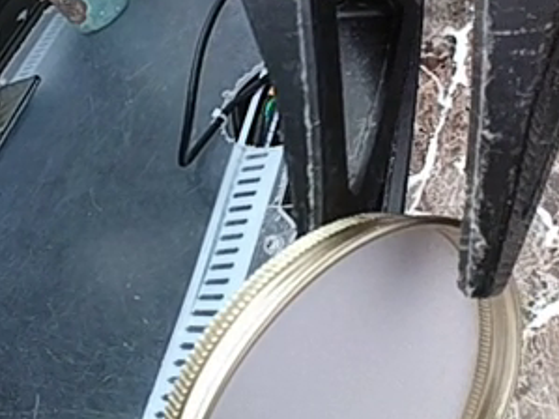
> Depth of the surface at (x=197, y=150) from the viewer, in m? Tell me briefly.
That's 0.465 metres.
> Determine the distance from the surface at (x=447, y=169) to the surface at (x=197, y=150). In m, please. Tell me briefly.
The distance is about 0.189 metres.
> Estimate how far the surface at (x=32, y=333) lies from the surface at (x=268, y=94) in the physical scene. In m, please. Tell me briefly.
0.246 metres or so.
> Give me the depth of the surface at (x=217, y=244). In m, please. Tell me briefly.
Roughly 0.402 metres.
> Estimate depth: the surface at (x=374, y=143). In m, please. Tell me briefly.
0.129 metres, roughly.
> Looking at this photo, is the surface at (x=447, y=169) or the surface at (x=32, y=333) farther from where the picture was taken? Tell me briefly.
The surface at (x=32, y=333) sits farther back.
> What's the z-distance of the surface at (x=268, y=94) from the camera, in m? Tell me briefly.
Roughly 0.475 metres from the viewpoint.
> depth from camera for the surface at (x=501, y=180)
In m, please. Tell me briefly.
Maybe 0.096 metres.
